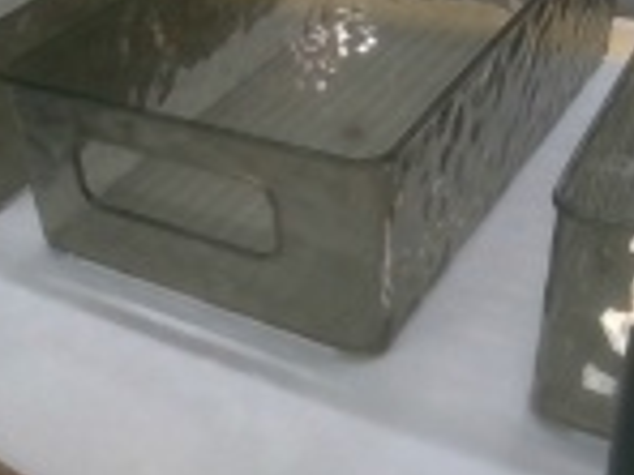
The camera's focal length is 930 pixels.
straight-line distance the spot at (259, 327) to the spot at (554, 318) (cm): 10.3
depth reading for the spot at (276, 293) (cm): 31.3
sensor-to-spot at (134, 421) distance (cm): 29.0
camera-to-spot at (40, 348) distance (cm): 32.0
